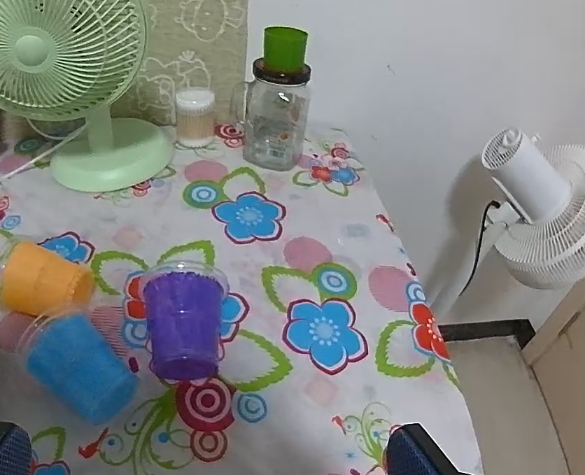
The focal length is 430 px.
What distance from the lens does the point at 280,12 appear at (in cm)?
57.6

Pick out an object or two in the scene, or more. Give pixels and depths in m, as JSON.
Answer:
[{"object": "white fan", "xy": [555, 215], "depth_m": 0.649}, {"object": "orange cup", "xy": [44, 279], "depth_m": 0.325}, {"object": "blue cup", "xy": [79, 359], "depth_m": 0.273}, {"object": "purple cup", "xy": [182, 324], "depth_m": 0.313}, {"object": "green desk fan", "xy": [58, 57], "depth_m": 0.345}]

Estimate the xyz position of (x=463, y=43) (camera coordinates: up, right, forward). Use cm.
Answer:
(33.8, 30.4, 64.8)

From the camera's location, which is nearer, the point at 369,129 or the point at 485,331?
the point at 369,129

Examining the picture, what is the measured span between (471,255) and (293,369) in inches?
23.24

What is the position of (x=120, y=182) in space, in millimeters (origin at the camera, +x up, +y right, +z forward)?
(74, -215, 514)

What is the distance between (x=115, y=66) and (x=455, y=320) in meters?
1.210

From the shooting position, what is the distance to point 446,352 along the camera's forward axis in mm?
404

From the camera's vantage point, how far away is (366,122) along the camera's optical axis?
0.728 meters

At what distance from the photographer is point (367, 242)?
0.503 metres

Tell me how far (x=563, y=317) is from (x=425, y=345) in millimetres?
1078

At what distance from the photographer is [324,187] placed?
57.1 cm

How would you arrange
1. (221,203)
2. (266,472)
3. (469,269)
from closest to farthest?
(266,472)
(221,203)
(469,269)

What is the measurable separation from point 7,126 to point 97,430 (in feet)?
1.781

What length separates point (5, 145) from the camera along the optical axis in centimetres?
57.3

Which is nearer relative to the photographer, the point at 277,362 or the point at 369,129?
the point at 277,362

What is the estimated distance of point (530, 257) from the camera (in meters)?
0.669

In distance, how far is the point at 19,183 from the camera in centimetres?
50.4
